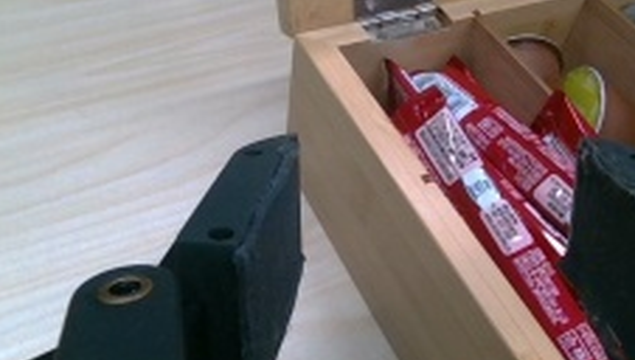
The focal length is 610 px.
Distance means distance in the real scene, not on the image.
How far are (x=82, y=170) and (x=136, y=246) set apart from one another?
0.047 metres

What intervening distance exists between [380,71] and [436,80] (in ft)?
0.076

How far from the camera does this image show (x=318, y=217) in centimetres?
26.8

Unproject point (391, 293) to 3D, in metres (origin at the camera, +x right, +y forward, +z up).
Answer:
(0.027, 0.218, -0.041)

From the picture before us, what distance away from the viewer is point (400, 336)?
0.222m

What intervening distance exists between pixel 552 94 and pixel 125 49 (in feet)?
0.714

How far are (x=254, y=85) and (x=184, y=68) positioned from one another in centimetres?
3.7

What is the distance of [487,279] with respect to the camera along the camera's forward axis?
16.9 cm

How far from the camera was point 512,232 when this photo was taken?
0.599 ft

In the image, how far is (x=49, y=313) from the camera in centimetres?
23.4

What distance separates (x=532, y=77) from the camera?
228 millimetres

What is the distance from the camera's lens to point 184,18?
0.346m

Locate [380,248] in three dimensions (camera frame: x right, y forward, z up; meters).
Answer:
(0.023, 0.216, -0.024)

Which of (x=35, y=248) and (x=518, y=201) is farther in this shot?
(x=35, y=248)

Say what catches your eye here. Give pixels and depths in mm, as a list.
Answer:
- red sachets (495,198): 188 mm

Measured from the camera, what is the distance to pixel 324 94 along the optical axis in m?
0.221

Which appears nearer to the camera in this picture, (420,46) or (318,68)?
(318,68)

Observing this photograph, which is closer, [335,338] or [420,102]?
[420,102]
